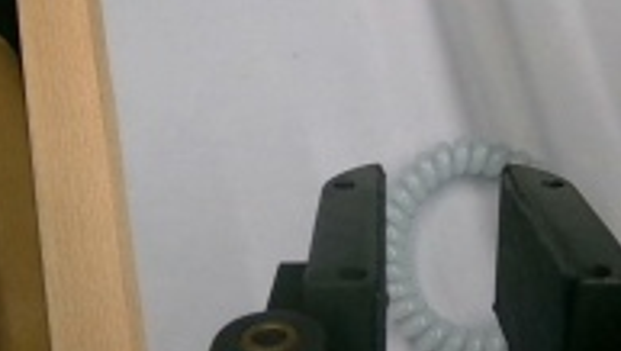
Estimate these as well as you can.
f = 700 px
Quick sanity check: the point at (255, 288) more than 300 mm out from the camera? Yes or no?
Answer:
no
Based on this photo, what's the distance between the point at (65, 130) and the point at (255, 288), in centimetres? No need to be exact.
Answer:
Roughly 8 cm.
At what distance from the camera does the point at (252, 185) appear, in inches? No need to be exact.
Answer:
That's 7 in.
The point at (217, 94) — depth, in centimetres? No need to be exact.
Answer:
18 cm, roughly.
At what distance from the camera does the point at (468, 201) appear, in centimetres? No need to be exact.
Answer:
That's 17 cm.
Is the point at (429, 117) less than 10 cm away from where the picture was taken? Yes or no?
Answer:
no
